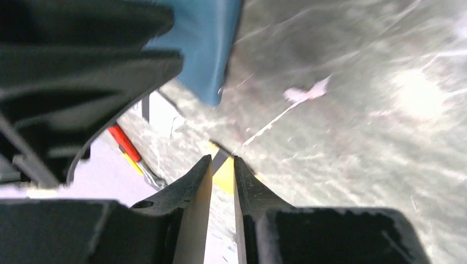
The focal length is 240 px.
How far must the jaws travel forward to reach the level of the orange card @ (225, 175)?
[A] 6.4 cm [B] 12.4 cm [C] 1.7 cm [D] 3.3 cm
[A] 6.4 cm

